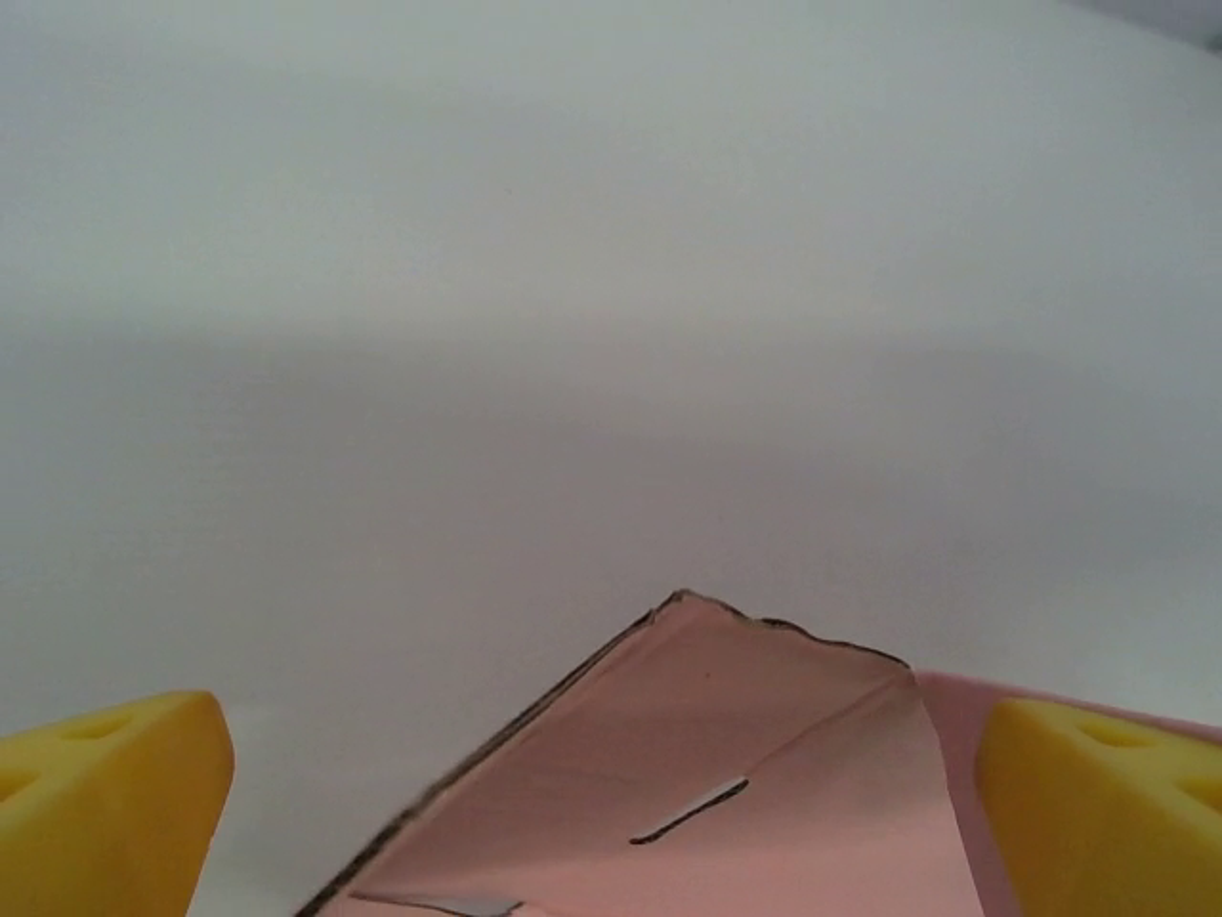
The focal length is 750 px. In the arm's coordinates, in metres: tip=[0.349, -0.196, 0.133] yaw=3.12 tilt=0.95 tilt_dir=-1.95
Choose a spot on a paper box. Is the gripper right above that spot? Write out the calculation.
Paper box: at (728, 765)
Where the gripper would land: (414, 759)
Offset right in the picture ≈ 0.094 m
Offset up in the picture ≈ 0.000 m
Picture right, in the arm's axes = (cos(yaw), sin(yaw)) = (cos(3.12), sin(3.12)) = (-1.000, 0.022)
Picture up, in the arm's axes = (-sin(yaw), cos(yaw)) = (-0.022, -1.000)
Move = offset right × picture right + offset up × picture up = 0.094 × (-1.000, 0.022) + 0.000 × (-0.022, -1.000) = (-0.094, 0.002) m
Target = tip + move = (0.349, -0.196) + (-0.094, 0.002) = (0.255, -0.194) m
Distance to move = √((-0.094)² + 0.002²) = 0.094 m
Lined up (within 0.02 m)? 0.094 ≥ 0.02, so no
